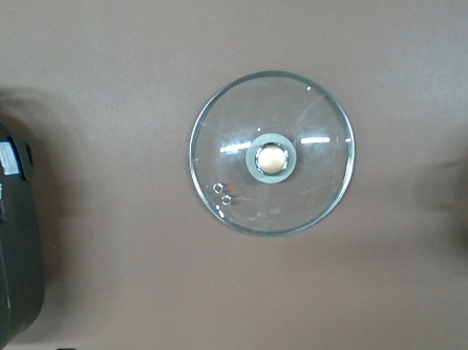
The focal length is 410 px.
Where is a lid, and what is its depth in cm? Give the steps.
Pixel: (273, 138)
Edges: (190, 153), (354, 153)
Apparent span = 354 − 190 = 164 px
True span ≈ 24.1 cm
Depth = focal length × true span ÷ apparent span = 410 × 24.1 ÷ 164 = 60.2 cm
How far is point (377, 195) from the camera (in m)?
0.61
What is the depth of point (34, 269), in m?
0.60
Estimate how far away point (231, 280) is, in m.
0.65
